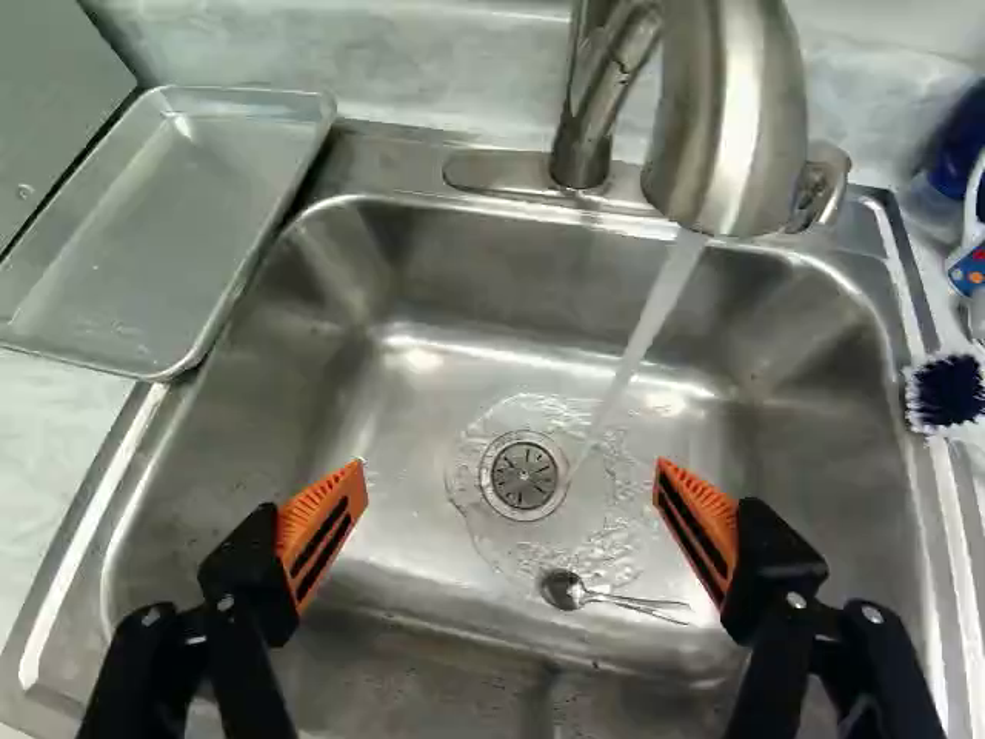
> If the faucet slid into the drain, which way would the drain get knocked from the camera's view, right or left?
Left
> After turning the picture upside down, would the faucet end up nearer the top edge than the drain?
No
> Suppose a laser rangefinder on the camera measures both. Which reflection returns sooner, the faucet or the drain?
The faucet
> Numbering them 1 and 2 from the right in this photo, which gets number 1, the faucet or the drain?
The faucet
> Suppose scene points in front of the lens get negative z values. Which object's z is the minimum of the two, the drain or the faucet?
The drain
